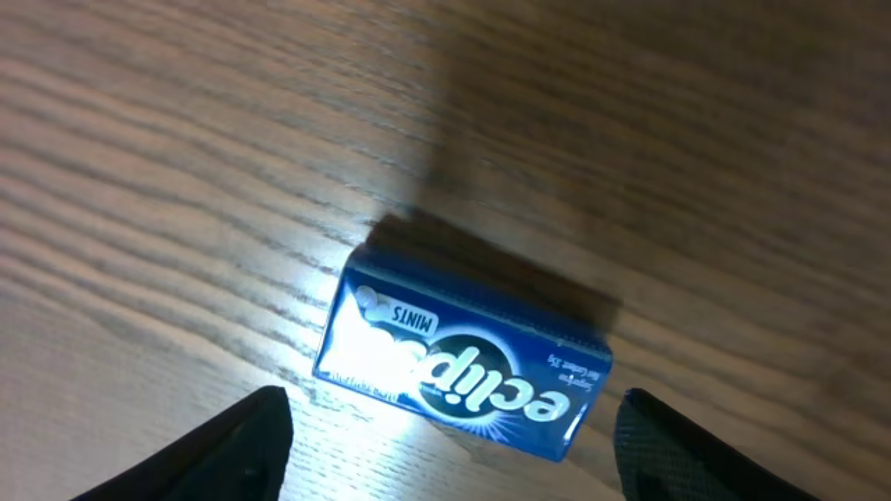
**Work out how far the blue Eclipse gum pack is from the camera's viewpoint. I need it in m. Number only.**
0.123

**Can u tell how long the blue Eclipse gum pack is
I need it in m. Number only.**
0.077

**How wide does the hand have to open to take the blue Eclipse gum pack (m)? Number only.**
0.040

